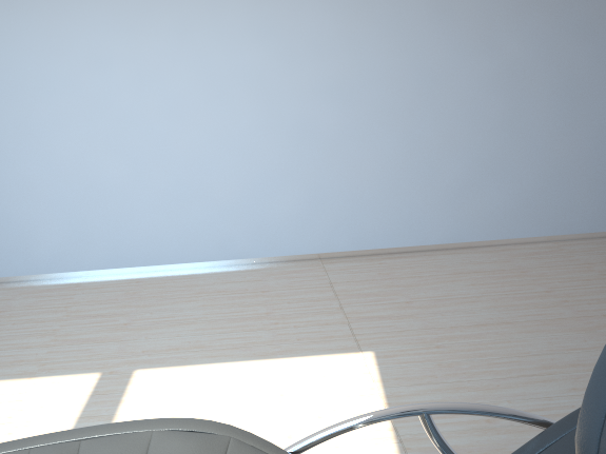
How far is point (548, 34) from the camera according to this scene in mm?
6464

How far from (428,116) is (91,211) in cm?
243

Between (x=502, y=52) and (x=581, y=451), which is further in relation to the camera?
(x=502, y=52)

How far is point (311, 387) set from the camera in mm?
4393

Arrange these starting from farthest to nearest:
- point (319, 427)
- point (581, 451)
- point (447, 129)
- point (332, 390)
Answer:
point (447, 129)
point (332, 390)
point (319, 427)
point (581, 451)

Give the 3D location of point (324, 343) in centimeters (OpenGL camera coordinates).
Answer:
(11, -62, -496)

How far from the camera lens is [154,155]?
251 inches

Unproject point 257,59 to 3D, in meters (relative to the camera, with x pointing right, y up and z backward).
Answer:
(-0.31, 1.13, -6.31)

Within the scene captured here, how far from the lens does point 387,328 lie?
515 cm

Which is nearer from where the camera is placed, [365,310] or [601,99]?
[365,310]

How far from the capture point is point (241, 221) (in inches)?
258

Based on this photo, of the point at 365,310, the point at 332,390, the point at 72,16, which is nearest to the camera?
the point at 332,390

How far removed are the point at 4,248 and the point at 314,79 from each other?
2.45m

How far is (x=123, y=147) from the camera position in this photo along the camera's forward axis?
636 centimetres

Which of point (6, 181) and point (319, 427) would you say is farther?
point (6, 181)

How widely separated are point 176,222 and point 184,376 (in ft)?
6.82

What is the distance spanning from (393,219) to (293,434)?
2.96m

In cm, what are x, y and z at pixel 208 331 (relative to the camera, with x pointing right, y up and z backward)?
(-54, -59, -525)

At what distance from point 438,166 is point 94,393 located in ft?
10.3

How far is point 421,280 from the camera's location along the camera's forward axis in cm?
600

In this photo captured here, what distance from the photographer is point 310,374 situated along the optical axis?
179 inches

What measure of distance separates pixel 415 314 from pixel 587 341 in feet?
3.18

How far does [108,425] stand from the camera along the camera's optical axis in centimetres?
238
